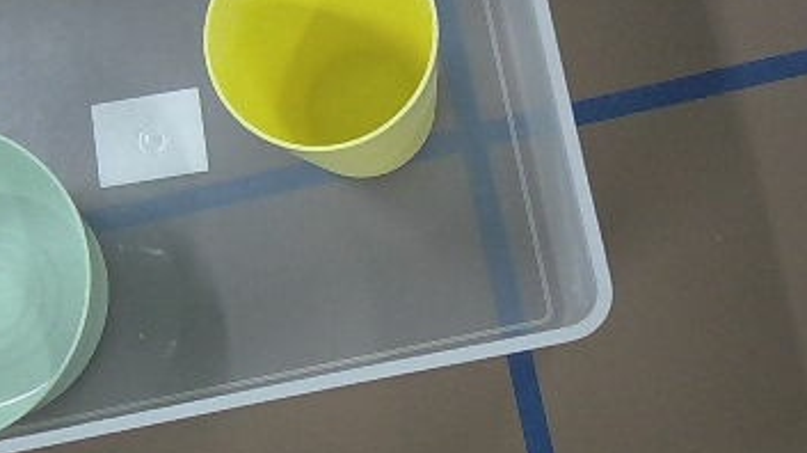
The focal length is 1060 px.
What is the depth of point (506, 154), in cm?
42.0
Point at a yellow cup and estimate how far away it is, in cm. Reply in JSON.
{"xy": [321, 33], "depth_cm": 40.6}
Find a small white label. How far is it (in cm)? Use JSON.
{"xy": [149, 136], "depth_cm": 42.9}
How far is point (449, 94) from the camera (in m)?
0.424
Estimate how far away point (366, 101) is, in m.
0.423
